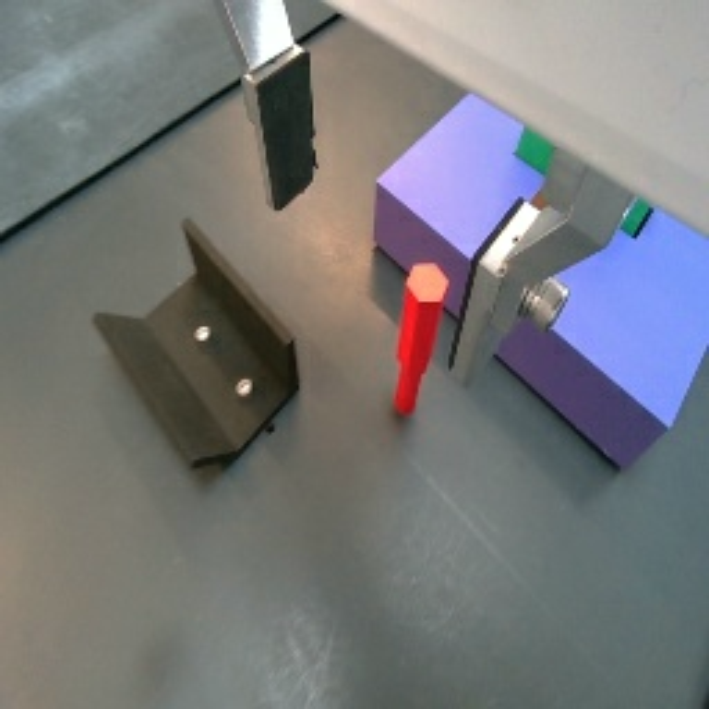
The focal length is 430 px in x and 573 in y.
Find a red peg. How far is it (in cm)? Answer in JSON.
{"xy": [427, 286], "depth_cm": 23.0}
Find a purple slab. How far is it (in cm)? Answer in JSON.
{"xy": [624, 355], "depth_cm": 26.7}
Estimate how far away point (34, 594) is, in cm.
25.7
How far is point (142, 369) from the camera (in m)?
0.284
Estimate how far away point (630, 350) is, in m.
0.269
